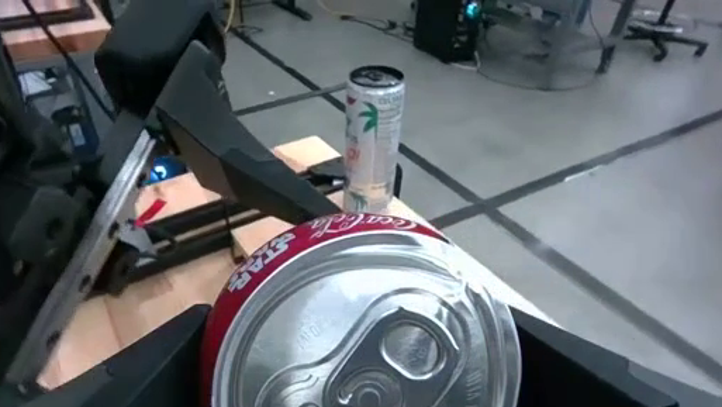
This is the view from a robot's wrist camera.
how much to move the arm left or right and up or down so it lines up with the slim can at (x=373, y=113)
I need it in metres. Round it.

0.04 to the right and 0.02 up

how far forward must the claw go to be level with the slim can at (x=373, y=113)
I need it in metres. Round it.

0.37

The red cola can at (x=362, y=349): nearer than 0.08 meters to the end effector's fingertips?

Yes

